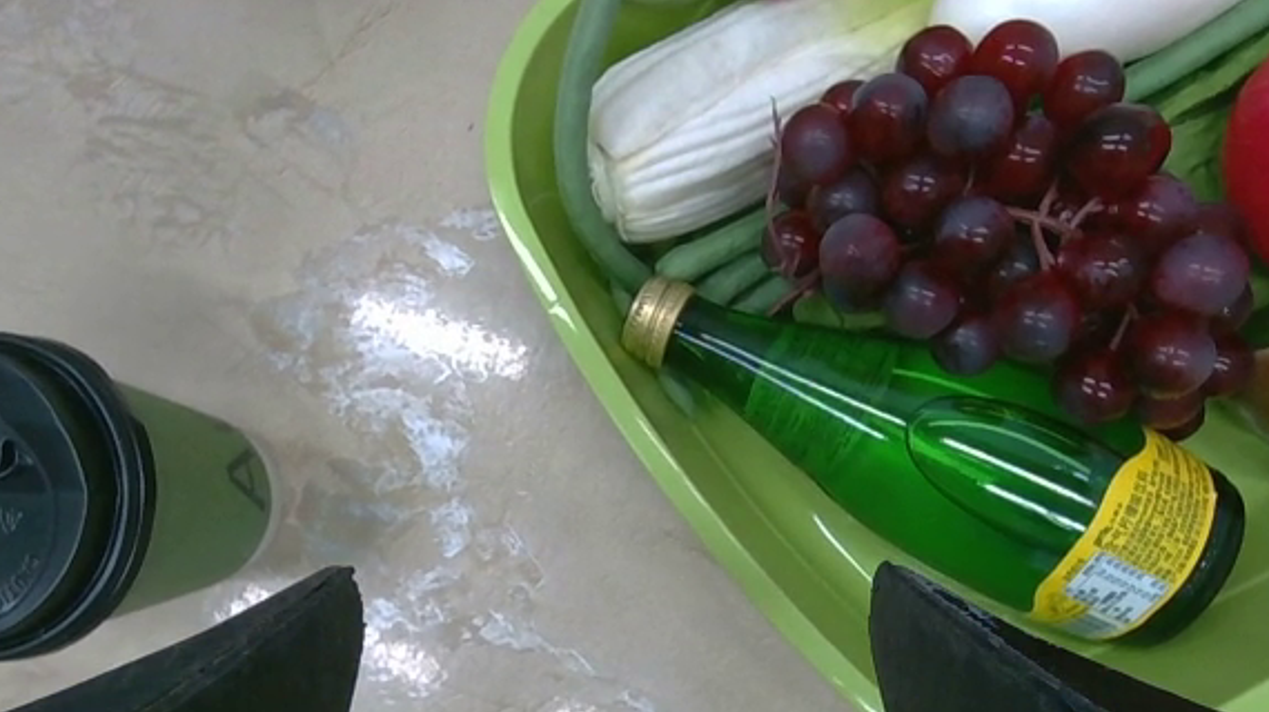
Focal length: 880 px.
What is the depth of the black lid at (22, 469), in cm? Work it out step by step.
Actual size ~ 8.4 cm
Edges: (22, 339), (22, 655)
Size in pixels = 655 - 339 = 316 px
Distance from the camera = focal length * actual size / size in pixels = 880 * 8.4 / 316 = 23.4 cm
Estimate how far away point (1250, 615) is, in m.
0.25
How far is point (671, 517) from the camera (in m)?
0.32
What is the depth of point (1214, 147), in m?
0.25
